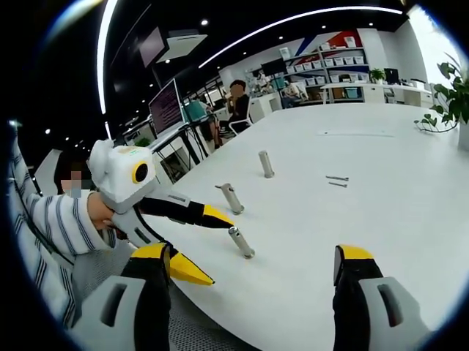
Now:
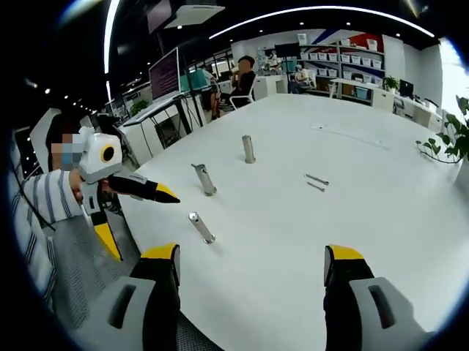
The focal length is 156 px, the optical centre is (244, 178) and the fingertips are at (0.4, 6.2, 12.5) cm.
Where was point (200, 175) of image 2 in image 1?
[227, 195]
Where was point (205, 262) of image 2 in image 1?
[247, 277]
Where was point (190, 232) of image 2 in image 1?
[227, 251]
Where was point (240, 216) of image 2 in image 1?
[274, 226]
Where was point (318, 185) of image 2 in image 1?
[340, 182]
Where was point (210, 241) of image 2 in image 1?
[250, 256]
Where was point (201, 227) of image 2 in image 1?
[241, 241]
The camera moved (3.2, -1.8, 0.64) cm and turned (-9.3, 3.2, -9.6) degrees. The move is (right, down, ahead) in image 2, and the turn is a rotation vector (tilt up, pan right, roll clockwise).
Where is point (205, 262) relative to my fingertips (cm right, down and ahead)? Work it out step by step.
In image 1: (247, 277)
Lens distortion: too large to triangulate
Estimated depth: about 19.2 cm
Right of the camera: about -5.5 cm
Down from the camera: about 12.0 cm
Offset = (right, down, depth) - fingertips = (-5.5, 12.0, 19.2) - (0.4, 6.2, 12.5) = (-5.9, 5.8, 6.7) cm
Would closing now pinch that exact spot? no
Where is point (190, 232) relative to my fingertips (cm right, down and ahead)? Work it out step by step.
In image 1: (227, 251)
Lens distortion: too large to triangulate
Estimated depth: about 23.7 cm
Right of the camera: about -9.0 cm
Down from the camera: about 9.1 cm
Offset = (right, down, depth) - fingertips = (-9.0, 9.1, 23.7) - (0.4, 6.2, 12.5) = (-9.4, 2.9, 11.2) cm
Would closing now pinch that exact spot? no
